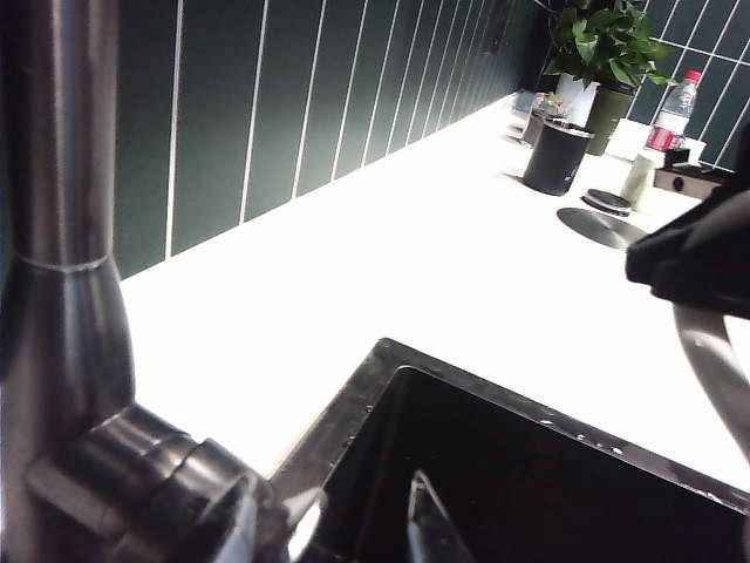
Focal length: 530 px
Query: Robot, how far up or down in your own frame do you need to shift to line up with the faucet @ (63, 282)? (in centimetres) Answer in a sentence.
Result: You need 1.0 centimeters up.
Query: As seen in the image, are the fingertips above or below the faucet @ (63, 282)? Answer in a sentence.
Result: The fingertips appear below the faucet @ (63, 282) in the image.
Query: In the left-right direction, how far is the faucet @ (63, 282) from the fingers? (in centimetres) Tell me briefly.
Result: 7.8 centimeters left or so.
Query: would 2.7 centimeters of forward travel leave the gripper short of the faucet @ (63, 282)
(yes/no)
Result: yes
